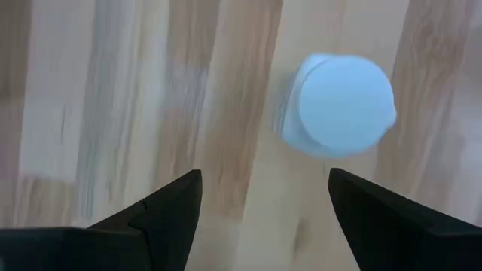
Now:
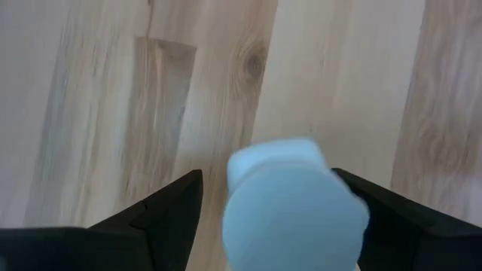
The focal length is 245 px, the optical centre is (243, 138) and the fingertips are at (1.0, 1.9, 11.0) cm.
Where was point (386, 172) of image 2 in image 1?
[389, 68]
